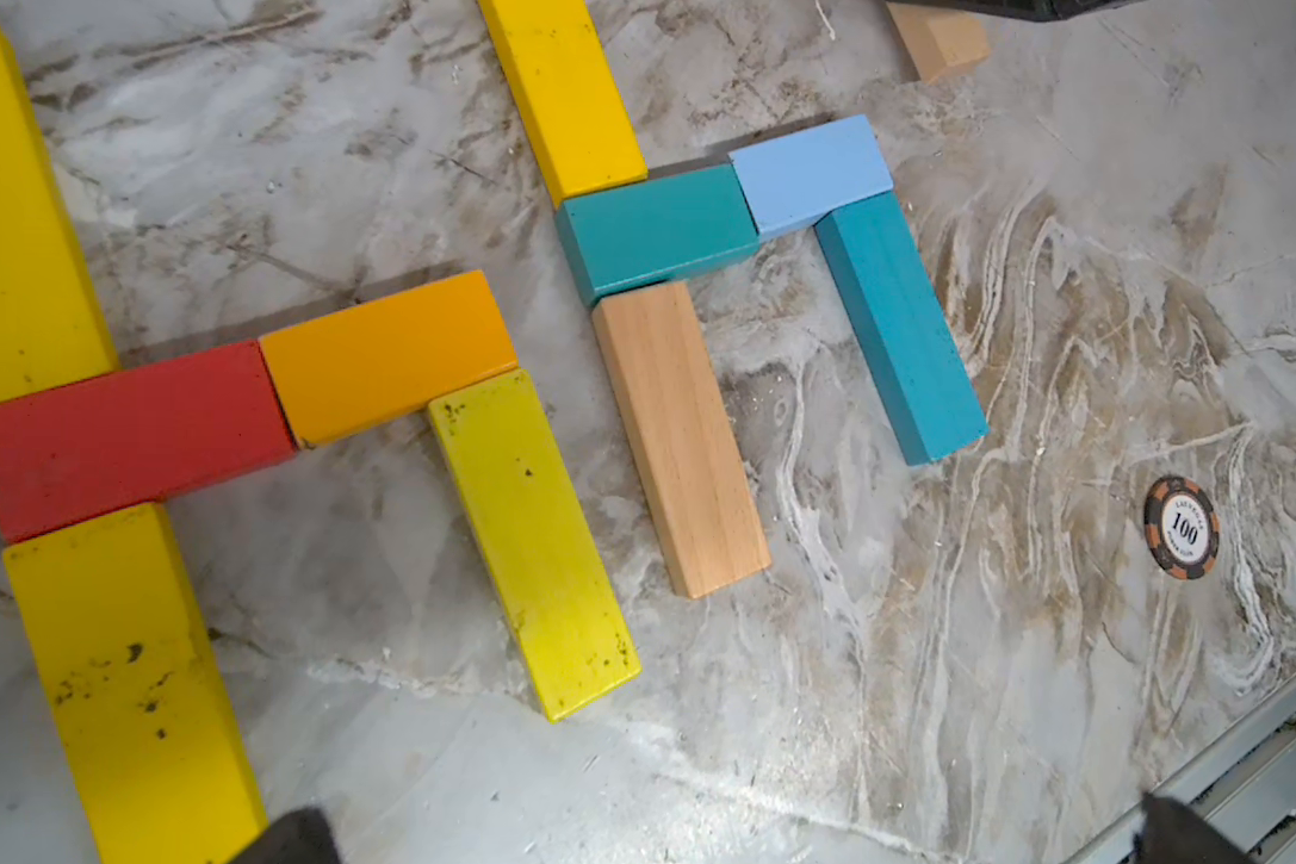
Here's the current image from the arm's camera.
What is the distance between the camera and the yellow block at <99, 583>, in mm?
185
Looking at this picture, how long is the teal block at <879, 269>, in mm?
90
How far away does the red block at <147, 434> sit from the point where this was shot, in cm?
19.3
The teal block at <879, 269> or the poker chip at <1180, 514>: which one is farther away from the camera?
poker chip
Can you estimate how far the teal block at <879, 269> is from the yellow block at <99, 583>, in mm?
236
